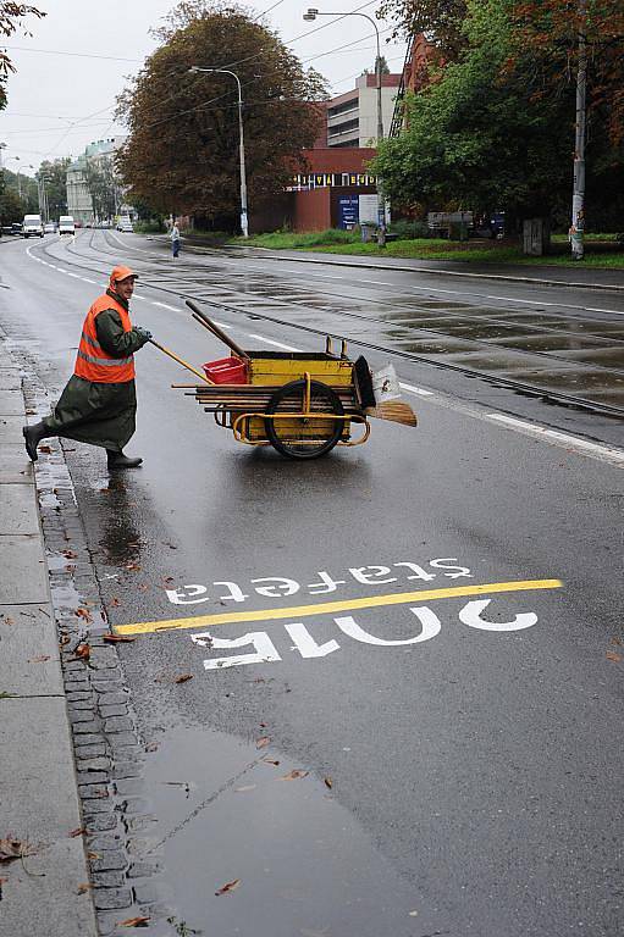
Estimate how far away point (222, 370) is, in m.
9.664
